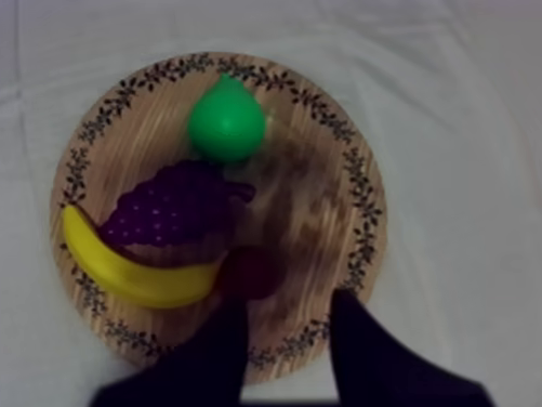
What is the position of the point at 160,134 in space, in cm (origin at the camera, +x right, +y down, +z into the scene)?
(-10.0, -6.2, 36.9)

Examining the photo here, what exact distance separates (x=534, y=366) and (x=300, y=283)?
31.8 centimetres

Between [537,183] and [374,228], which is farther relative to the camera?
[537,183]

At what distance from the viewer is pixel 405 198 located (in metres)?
0.405

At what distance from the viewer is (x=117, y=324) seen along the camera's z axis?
1.087 feet

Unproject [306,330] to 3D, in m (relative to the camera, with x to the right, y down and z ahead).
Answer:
(0.030, 0.112, 0.358)

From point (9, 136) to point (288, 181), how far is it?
0.274 meters

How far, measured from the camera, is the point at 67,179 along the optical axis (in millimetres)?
340

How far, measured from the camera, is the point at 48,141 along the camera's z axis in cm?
34.9

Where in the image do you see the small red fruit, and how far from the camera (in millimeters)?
(245, 271), 327 millimeters

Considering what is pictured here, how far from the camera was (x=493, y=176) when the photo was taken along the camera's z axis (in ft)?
1.412

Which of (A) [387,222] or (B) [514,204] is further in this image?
(B) [514,204]

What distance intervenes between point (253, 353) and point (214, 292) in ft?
0.205

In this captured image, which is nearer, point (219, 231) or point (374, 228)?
point (219, 231)

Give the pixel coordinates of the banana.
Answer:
(132, 276)

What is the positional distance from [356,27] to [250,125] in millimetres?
193

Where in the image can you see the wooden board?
(305, 217)

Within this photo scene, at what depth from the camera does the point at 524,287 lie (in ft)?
1.371

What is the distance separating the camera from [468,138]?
0.431m

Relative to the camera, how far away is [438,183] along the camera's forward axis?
16.35 inches
